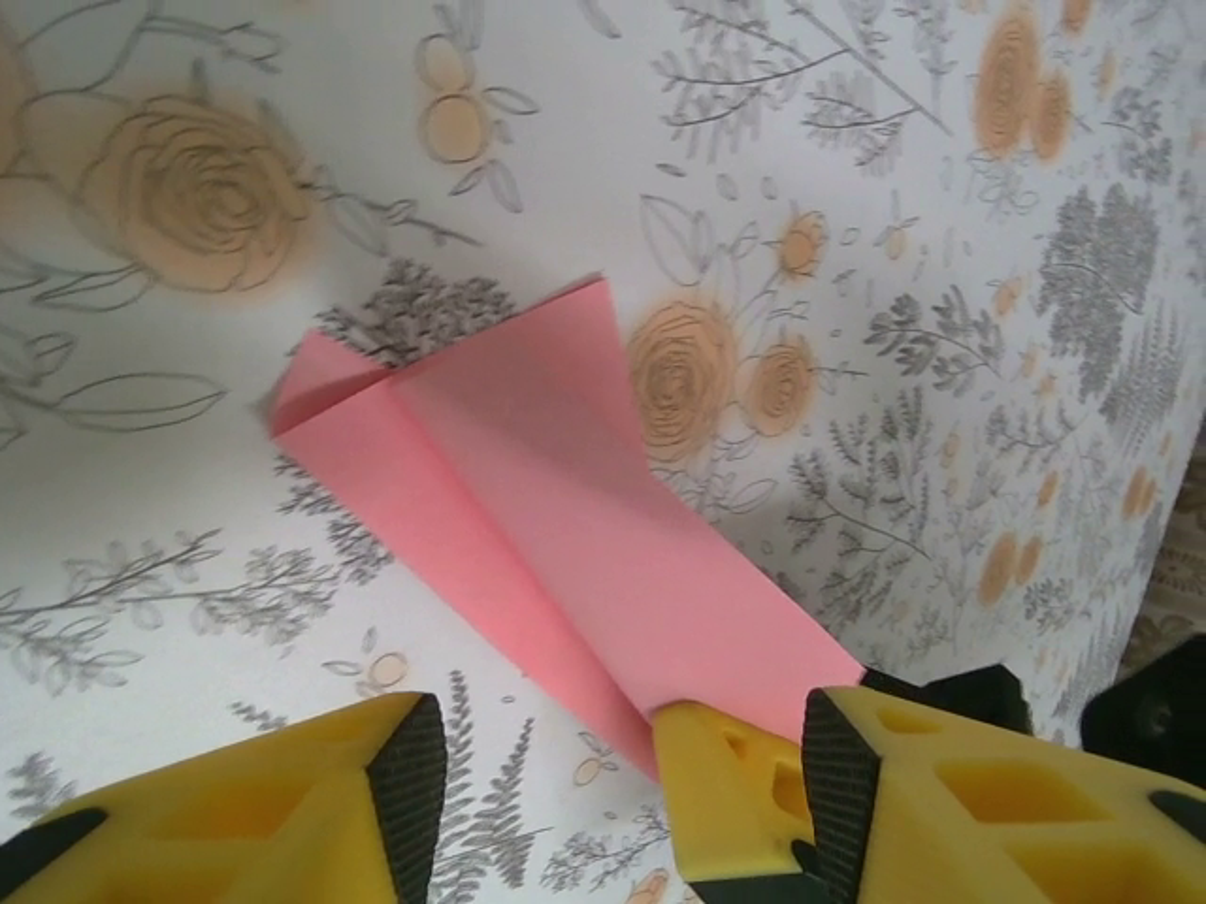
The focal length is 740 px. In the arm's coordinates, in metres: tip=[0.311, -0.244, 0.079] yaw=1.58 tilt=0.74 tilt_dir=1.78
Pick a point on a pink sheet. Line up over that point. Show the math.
Pink sheet: at (492, 456)
Going straight down, the gripper lands at: (396, 559)
Gap right in the picture ≈ 0.018 m
Gap up in the picture ≈ 0.018 m
Picture right, in the arm's axes = (cos(yaw), sin(yaw)) = (cos(1.58), sin(1.58)) = (-0.009, 1.000)
Picture up, in the arm's axes = (-sin(yaw), cos(yaw)) = (-1.000, -0.009)
Move = gap right · picture right + gap up · picture up = 0.018 · (-0.009, 1.000) + 0.018 · (-1.000, -0.009) = (-0.018, 0.018) m
Goal = tip + move = (0.311, -0.244) + (-0.018, 0.018) = (0.293, -0.226) m
Length of the move = √((-0.018)² + 0.018²) = 0.025 m
Lined up before moving (within 0.02 m)? 0.025 ≥ 0.02, so no
